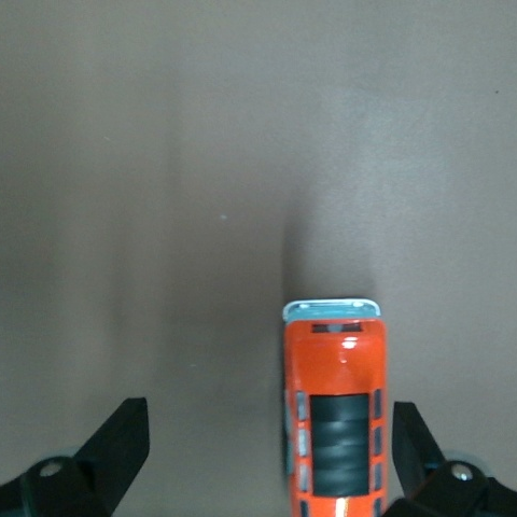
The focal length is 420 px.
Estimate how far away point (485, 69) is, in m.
0.223
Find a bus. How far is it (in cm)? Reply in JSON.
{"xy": [334, 414], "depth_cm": 18.9}
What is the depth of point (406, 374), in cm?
24.5
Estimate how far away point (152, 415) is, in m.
0.244
